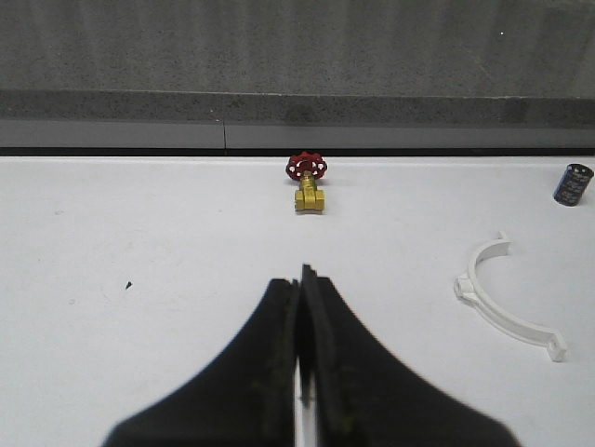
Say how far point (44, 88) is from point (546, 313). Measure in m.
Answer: Roughly 0.609m
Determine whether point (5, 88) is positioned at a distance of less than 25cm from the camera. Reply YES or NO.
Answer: NO
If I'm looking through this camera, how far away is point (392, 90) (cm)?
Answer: Roughly 59.0cm
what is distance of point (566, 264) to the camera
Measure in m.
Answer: Roughly 0.492m
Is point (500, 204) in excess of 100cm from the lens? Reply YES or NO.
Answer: NO
